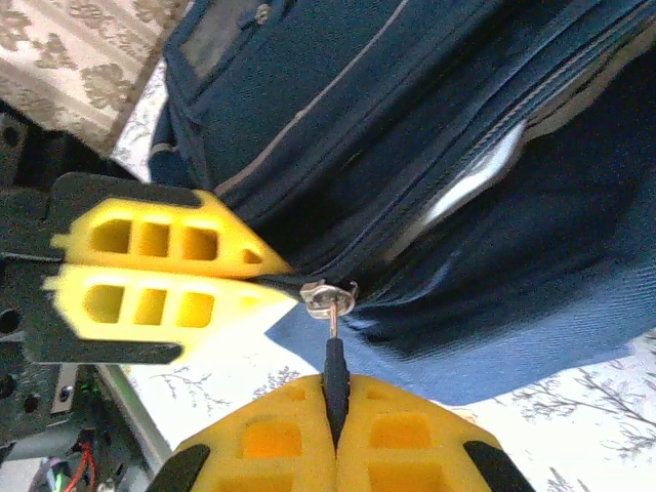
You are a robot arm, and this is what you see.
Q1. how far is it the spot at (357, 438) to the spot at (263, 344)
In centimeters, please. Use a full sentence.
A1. distance from the spot at (357, 438) to the spot at (263, 344) is roughly 23.1 cm

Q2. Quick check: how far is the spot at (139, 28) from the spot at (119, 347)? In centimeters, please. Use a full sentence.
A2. Between the spot at (139, 28) and the spot at (119, 347), the distance is 62.0 cm.

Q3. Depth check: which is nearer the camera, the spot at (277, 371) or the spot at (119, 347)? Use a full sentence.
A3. Comparing how far the spot at (277, 371) and the spot at (119, 347) are from the camera, the nearer is the spot at (119, 347).

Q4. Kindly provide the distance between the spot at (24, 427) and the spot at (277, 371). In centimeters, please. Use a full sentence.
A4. The segment joining the spot at (24, 427) and the spot at (277, 371) has a length of 16.4 cm.

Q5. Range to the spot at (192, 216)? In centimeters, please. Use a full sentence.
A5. The scene depth at the spot at (192, 216) is 11.6 cm.

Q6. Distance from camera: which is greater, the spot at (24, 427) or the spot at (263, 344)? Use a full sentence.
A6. Looking at the spot at (24, 427) and the spot at (263, 344), the one further back is the spot at (263, 344).

